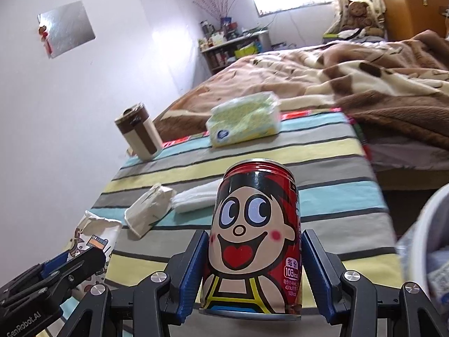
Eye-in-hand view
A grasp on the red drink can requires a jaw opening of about 5 centimetres.
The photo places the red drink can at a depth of 9 centimetres.
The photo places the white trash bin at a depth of 16 centimetres.
